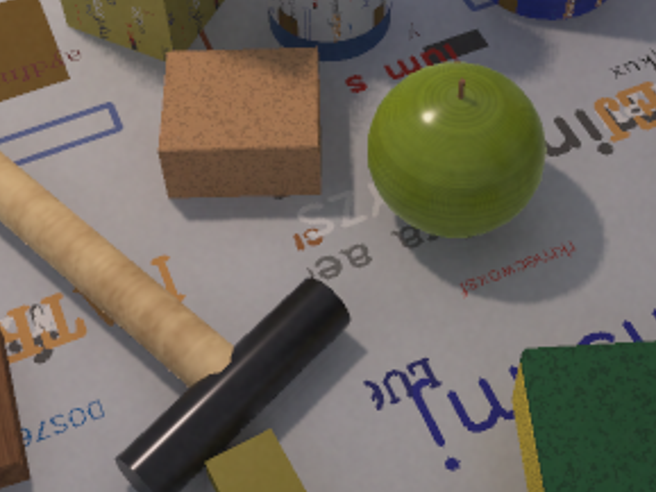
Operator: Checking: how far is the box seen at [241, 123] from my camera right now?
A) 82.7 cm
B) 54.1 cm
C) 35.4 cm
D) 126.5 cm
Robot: B
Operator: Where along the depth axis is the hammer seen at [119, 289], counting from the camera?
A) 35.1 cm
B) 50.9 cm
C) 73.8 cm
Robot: B
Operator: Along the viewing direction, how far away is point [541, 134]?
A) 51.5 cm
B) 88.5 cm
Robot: A
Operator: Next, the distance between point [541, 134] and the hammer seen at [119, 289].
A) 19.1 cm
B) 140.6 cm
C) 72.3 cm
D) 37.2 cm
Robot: A
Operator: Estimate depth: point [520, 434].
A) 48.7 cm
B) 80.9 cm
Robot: A
